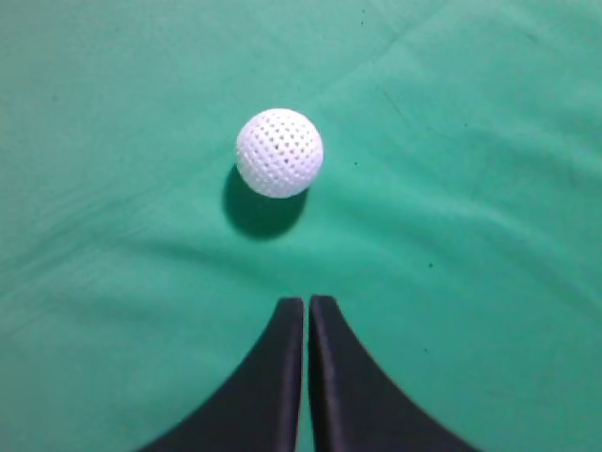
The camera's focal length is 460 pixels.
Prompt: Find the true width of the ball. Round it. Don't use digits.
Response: Four centimetres

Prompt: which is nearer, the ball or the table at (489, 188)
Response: The ball

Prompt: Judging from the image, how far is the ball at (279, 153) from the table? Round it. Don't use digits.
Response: Twelve centimetres

